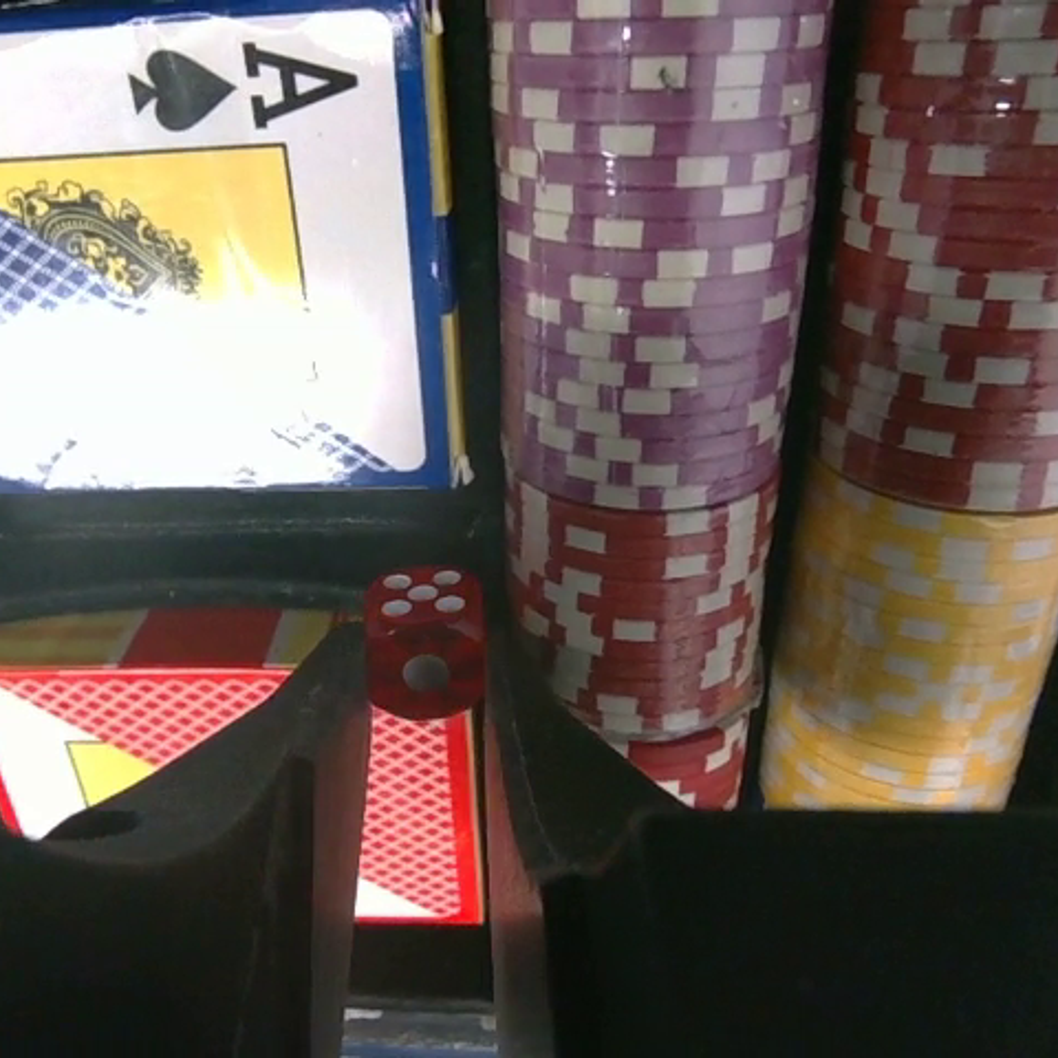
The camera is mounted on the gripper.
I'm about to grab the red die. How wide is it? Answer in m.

around 0.017 m

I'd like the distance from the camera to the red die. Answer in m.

around 0.140 m

